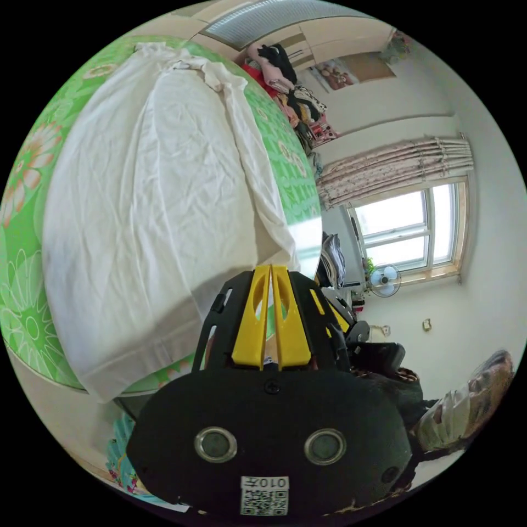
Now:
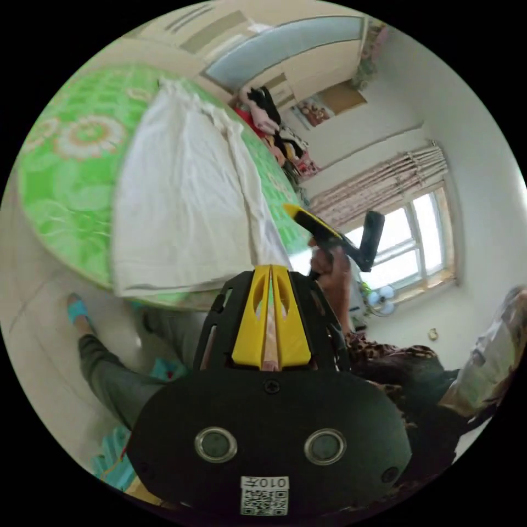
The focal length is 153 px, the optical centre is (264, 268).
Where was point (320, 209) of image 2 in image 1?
[334, 178]
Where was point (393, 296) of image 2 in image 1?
[395, 278]
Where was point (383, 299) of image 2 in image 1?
[385, 280]
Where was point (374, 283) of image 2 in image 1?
[378, 260]
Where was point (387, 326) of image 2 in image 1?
[385, 307]
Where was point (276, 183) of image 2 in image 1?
[288, 153]
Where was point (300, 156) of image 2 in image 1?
[316, 119]
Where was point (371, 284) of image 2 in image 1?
[375, 261]
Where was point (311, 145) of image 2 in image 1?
[329, 108]
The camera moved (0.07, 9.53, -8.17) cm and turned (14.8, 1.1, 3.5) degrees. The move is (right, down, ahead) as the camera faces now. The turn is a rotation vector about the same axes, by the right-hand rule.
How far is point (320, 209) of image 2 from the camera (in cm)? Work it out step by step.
Match in image 1: (334, 178)
Lens distortion: too large to triangulate
Depth by eye ≈ 194.0 cm
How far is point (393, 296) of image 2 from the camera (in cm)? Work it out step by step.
Match in image 1: (395, 278)
Lens distortion: too large to triangulate
Depth by eye ≈ 192.7 cm
